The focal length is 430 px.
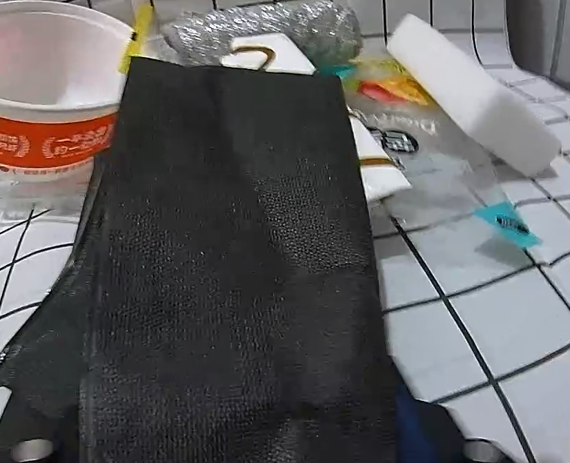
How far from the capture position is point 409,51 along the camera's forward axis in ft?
0.710

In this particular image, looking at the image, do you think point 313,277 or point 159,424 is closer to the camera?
point 159,424

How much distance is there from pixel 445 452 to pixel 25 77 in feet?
1.075

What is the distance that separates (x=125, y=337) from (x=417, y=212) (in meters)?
0.142

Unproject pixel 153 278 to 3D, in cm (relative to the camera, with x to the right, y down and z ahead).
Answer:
(-3.2, 1.1, 10.1)

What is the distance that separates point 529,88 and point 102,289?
0.360 meters

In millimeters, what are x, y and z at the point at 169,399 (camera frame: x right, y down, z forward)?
(-25, 36, 85)

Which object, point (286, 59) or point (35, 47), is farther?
point (35, 47)

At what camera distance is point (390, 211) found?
0.627 ft

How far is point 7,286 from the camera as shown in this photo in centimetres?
17.2

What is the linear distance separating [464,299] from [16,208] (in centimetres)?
25.4

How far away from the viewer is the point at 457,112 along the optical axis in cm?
18.1

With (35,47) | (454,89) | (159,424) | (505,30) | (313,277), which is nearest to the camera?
(159,424)

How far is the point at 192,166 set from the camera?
12.1 cm

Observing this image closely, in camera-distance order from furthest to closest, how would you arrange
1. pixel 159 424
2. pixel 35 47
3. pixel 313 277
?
pixel 35 47, pixel 313 277, pixel 159 424

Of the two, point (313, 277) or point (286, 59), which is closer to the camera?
point (313, 277)

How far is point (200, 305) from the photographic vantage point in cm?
10.0

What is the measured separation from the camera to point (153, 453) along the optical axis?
78 millimetres

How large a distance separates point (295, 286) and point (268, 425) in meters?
0.036

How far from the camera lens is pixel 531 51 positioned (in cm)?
47.9

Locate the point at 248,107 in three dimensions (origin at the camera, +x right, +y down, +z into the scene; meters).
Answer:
(-0.012, -0.042, 0.139)

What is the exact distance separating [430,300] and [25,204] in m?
0.233

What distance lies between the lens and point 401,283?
0.157m
